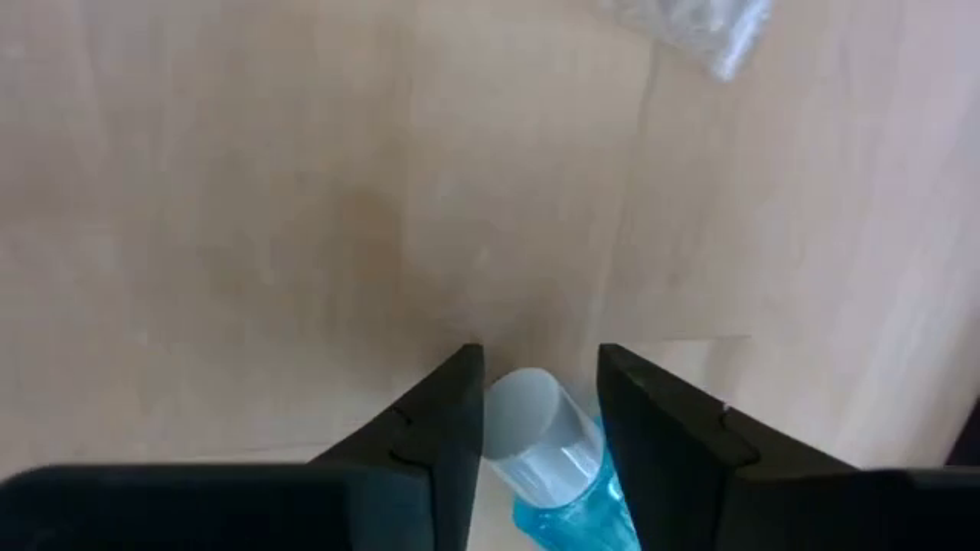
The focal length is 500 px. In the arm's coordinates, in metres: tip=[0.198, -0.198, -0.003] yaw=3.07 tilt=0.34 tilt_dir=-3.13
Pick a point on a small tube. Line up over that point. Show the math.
Small tube: at (545, 458)
Where the gripper would land: (539, 361)
Offset right in the image ≈ -0.004 m
Offset up in the image ≈ -0.013 m
Image right, in the arm's axes = (cos(yaw), sin(yaw)) = (cos(3.07), sin(3.07)) = (-0.997, 0.072)
Image up, in the arm's axes = (-sin(yaw), cos(yaw)) = (-0.072, -0.997)
Move = offset right · image right + offset up · image up = -0.004 · (-0.997, 0.072) + (-0.013) · (-0.072, -0.997) = (0.005, 0.013) m
Goal = tip + move = (0.198, -0.198) + (0.005, 0.013) = (0.203, -0.185) m
Length of the move = √(0.005² + 0.013²) = 0.014 m
Lined up already (within 0.02 m)? 0.014 < 0.02, so yes
